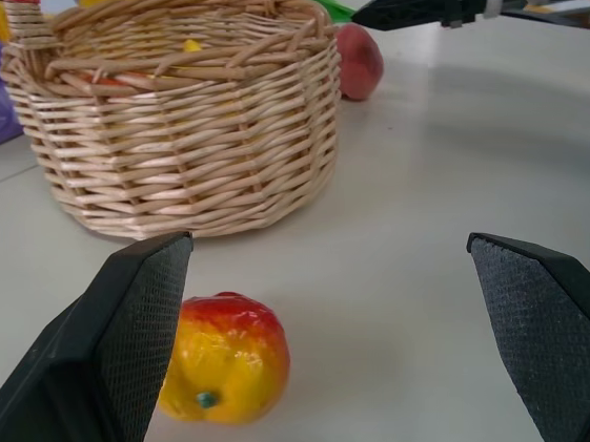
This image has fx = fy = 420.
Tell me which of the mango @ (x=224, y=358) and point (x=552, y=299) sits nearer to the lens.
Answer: point (x=552, y=299)
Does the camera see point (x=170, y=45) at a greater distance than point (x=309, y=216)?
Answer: yes
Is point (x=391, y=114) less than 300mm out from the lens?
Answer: no
